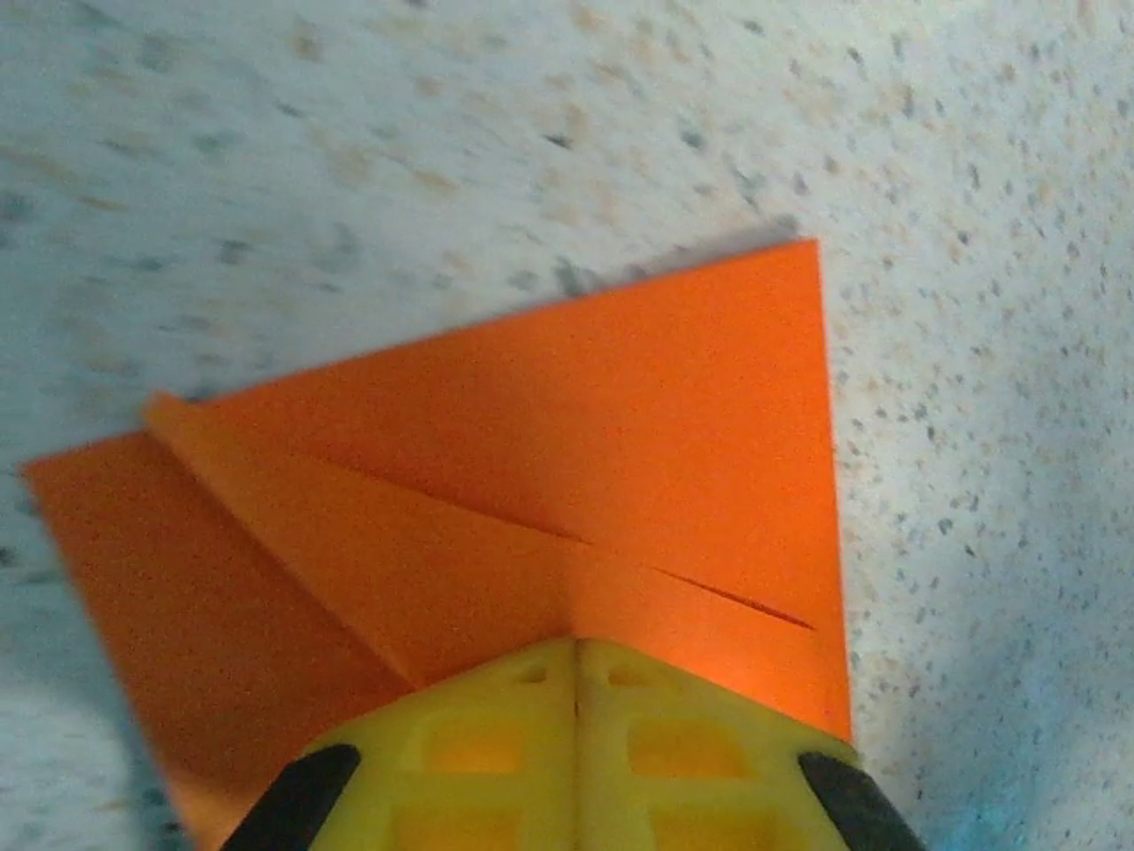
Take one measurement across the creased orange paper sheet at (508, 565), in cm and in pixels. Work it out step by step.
Actual span: about 10.0 cm
Edge pixels: (116, 661), (833, 487)
Span in pixels = sqrt((833 - 116)^2 + (661 - 487)^2) = 738 px
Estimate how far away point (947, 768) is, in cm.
15.2
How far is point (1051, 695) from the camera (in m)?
0.17
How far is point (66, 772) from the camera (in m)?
0.07
